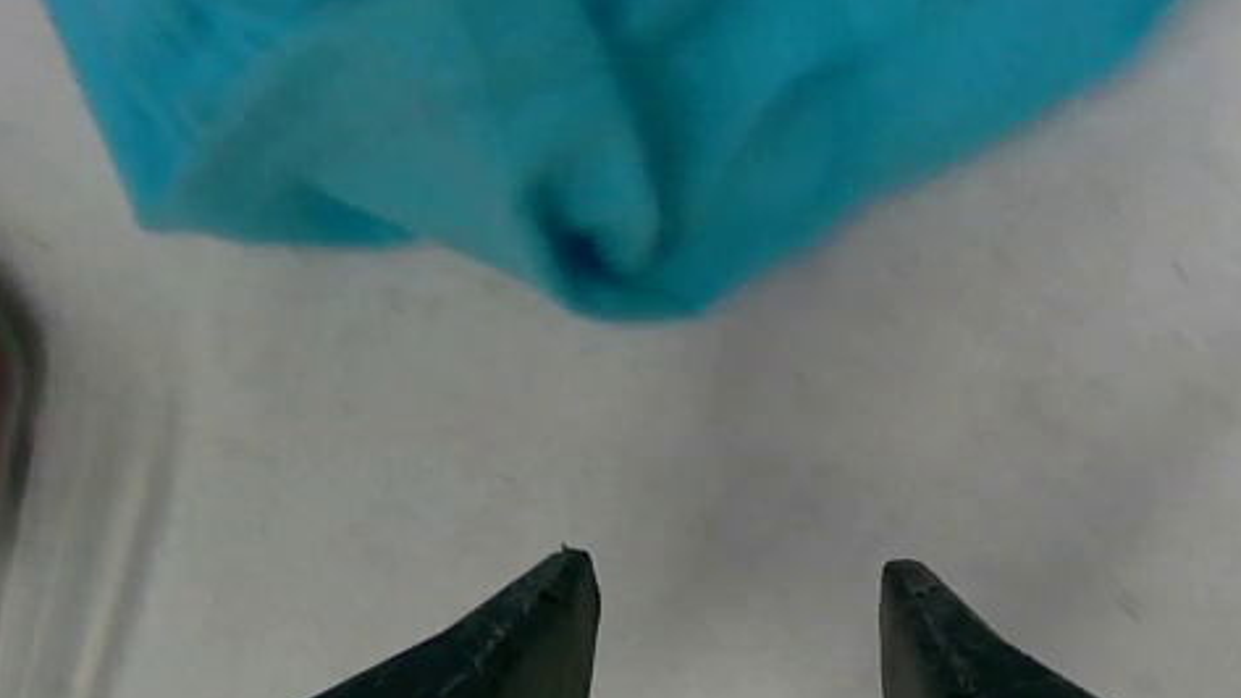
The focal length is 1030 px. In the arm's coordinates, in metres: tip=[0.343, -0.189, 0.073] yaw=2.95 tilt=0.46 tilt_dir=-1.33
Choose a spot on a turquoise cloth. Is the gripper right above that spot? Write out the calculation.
Turquoise cloth: at (612, 61)
Spot straight below the gripper: (806, 419)
Offset right in the image ≈ -0.027 m
Offset up in the image ≈ 0.066 m
Image right, in the arm's axes = (cos(yaw), sin(yaw)) = (cos(2.95), sin(2.95)) = (-0.982, 0.190)
Image up, in the arm's axes = (-sin(yaw), cos(yaw)) = (-0.190, -0.982)
Move = offset right × image right + offset up × image up = -0.027 × (-0.982, 0.190) + 0.066 × (-0.190, -0.982) = (0.014, -0.070) m
Goal = tip + move = (0.343, -0.189) + (0.014, -0.070) = (0.357, -0.259) m
Distance to move = √(0.014² + (-0.070)²) = 0.071 m
Lined up (within 0.02 m)? 0.071 ≥ 0.02, so no
